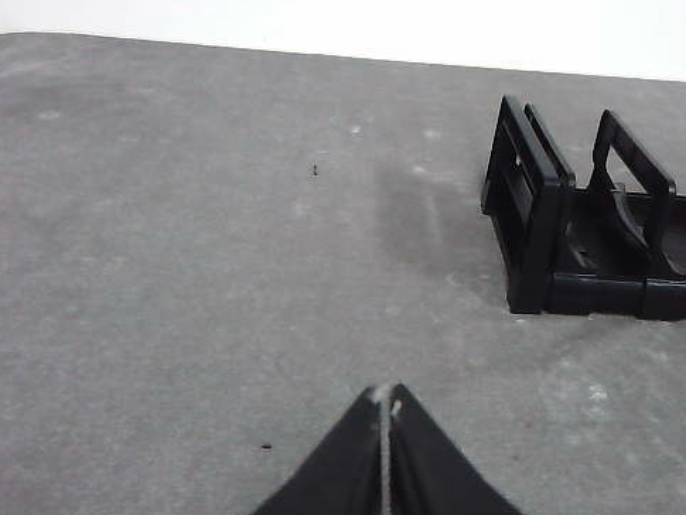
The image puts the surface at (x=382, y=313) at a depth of 13.2in.
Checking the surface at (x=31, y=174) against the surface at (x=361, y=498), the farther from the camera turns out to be the surface at (x=31, y=174).
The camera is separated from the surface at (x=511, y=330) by 12.8in.
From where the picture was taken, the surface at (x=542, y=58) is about 27.7in away.
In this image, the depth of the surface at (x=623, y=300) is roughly 13.2in.
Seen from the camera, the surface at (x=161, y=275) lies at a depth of 13.9in.
